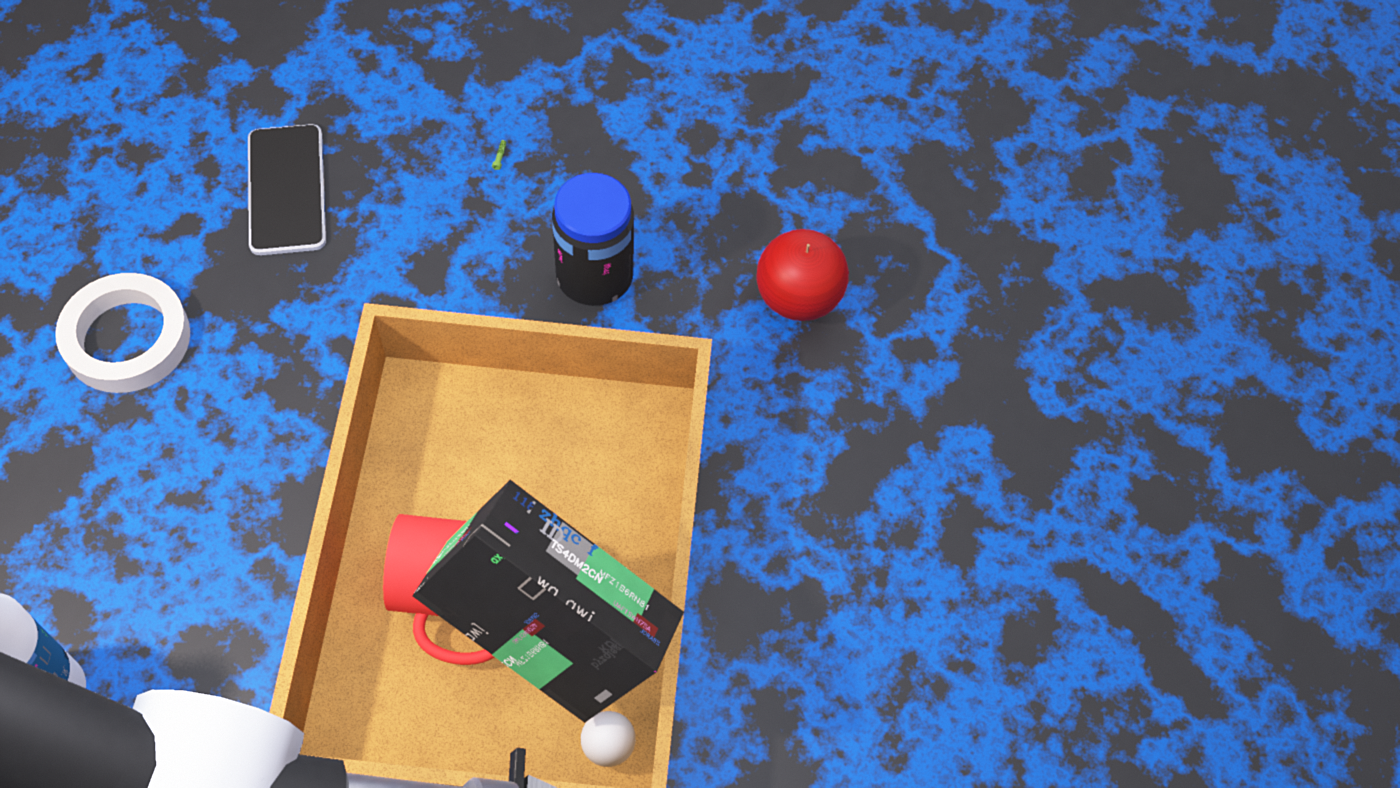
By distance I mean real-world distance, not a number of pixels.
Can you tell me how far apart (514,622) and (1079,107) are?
81.4cm

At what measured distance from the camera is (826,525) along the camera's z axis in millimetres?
1311

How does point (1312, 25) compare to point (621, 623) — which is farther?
point (1312, 25)

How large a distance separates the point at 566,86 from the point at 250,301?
0.380 metres

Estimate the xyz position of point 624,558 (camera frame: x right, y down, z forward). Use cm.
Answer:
(-6.4, 13.9, 128.4)

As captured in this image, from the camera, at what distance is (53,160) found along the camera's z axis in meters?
1.453

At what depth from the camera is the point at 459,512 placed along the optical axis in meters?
1.297

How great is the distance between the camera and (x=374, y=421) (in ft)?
4.377

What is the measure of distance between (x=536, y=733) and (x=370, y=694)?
13.7 cm

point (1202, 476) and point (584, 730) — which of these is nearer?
point (584, 730)

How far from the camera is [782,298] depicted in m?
1.356

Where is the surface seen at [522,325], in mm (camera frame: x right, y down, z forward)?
(-152, -59, 1304)

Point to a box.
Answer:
(549,603)

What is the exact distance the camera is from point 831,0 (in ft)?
5.232

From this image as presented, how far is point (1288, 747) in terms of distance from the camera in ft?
4.057

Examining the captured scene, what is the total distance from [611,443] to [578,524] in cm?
8.2

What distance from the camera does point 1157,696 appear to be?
1.252 m

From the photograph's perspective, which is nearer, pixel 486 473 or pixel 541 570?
pixel 541 570
